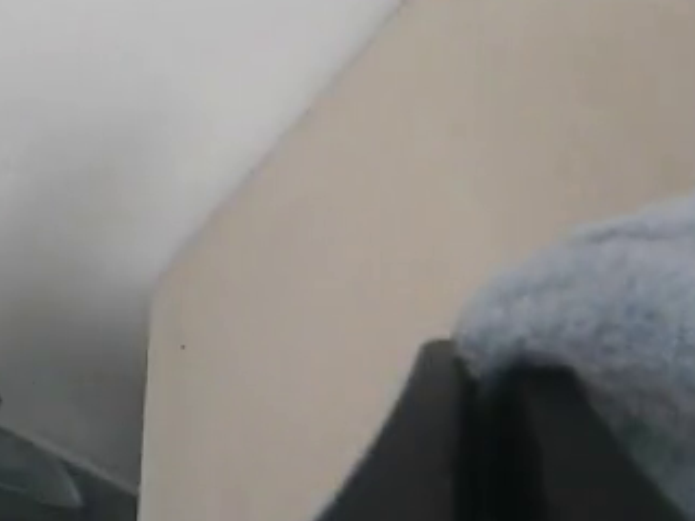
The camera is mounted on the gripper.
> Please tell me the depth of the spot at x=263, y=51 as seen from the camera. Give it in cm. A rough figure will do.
81
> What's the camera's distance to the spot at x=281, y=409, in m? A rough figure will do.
0.60
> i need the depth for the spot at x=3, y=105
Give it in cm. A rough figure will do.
80
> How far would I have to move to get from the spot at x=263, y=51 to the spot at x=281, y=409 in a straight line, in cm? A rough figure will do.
32
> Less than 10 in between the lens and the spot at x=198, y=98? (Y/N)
N
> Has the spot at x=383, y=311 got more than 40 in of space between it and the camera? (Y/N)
N
